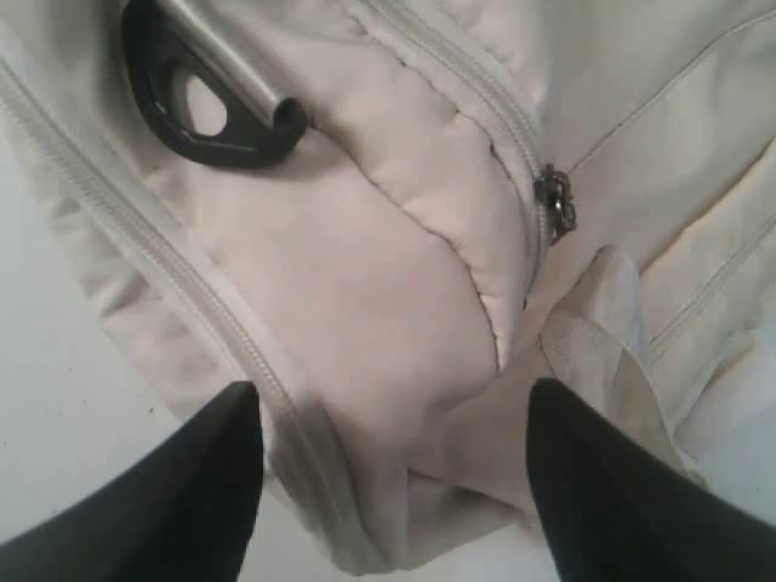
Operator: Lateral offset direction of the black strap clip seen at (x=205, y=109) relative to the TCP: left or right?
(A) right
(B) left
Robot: B
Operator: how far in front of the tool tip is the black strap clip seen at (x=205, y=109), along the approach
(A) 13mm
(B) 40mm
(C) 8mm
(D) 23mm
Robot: B
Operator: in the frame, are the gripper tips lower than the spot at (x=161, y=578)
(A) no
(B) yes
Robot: A
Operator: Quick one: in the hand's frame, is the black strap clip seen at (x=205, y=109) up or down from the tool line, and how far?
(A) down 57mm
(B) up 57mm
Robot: B
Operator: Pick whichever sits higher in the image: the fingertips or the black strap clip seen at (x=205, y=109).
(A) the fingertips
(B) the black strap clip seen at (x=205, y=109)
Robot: B
